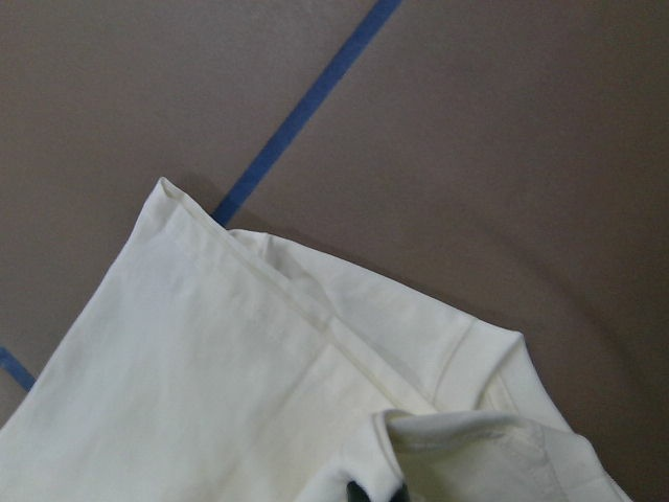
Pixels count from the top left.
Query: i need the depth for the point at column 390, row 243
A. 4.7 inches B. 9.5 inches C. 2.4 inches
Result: B.
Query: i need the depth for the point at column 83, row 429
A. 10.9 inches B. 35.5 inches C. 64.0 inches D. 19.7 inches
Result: A.
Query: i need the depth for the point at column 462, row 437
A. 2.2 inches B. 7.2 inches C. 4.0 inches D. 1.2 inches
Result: B.
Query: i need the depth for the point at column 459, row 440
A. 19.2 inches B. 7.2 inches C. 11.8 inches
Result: B.
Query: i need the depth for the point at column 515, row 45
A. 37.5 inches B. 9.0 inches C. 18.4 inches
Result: B.
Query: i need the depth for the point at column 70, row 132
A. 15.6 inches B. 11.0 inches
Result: B.
